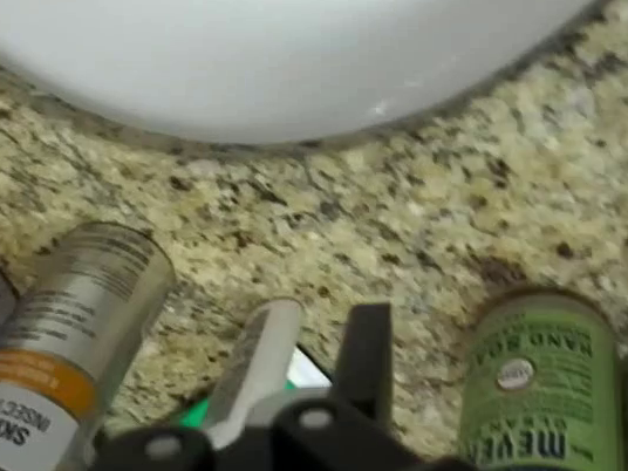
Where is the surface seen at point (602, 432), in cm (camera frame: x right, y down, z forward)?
(10.8, 7.4, 31.0)

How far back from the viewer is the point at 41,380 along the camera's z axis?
33.9 cm

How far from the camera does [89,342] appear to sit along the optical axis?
359mm

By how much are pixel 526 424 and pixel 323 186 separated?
12.7 centimetres

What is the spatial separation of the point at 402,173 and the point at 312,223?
0.05m

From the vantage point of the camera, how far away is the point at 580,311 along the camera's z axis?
0.36m

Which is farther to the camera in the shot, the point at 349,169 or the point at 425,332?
the point at 425,332

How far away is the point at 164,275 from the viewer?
407mm

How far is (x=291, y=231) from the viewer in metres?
0.38

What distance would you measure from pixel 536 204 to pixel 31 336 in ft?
0.67

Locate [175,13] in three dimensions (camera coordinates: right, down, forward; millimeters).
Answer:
(-55, -91, 367)

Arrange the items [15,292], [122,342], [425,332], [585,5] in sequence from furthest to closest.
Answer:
1. [15,292]
2. [425,332]
3. [122,342]
4. [585,5]

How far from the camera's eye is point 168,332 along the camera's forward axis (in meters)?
0.44

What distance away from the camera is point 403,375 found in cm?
42.4

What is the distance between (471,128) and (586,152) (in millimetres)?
45

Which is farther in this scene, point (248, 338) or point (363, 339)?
point (248, 338)

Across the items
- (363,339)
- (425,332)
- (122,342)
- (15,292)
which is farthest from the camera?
(15,292)

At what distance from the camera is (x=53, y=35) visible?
1.268ft

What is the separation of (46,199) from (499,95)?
0.21 meters

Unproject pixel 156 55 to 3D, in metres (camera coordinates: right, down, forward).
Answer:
(-0.065, -0.076, 0.382)

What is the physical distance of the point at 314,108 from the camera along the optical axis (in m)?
0.36

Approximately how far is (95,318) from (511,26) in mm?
202

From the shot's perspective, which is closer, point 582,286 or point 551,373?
point 551,373
